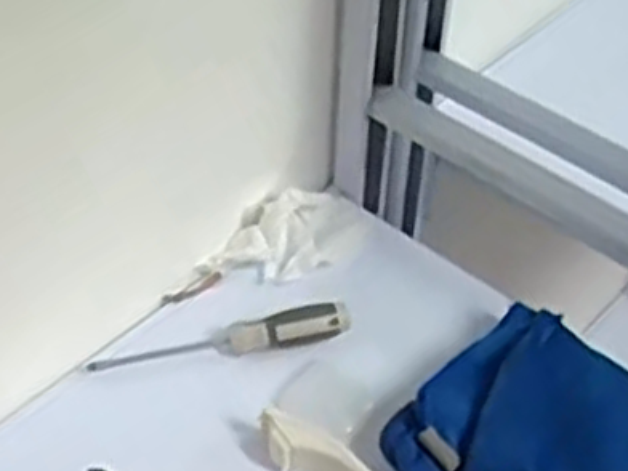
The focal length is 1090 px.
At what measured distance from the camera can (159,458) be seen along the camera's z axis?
0.730 metres

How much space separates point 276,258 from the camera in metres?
0.852

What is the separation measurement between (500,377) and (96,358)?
0.922 ft

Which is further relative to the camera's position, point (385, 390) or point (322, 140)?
point (322, 140)

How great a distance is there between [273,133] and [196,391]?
0.220m

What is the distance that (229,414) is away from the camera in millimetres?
752

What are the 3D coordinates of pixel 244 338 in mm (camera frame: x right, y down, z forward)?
(-50, 74, 779)

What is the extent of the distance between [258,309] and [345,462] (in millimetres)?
158

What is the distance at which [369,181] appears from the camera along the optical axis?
0.932m

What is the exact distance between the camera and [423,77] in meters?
0.894

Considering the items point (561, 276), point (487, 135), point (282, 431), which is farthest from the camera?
point (561, 276)

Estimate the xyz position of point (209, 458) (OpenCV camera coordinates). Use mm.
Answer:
(-70, 149, 730)

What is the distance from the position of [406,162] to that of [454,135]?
80 mm

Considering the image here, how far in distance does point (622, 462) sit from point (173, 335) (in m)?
0.321

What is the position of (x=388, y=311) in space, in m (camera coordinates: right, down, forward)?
(0.055, 0.056, 0.806)

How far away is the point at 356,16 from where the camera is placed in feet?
2.687

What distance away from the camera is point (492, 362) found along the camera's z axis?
740 millimetres

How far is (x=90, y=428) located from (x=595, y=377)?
1.133 ft

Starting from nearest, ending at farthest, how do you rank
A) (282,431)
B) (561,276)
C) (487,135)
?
1. (282,431)
2. (487,135)
3. (561,276)

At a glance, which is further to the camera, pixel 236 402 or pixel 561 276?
pixel 561 276

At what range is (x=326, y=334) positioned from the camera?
2.581ft

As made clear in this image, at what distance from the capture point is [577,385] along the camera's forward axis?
73.4 cm

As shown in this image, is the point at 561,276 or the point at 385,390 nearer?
the point at 385,390
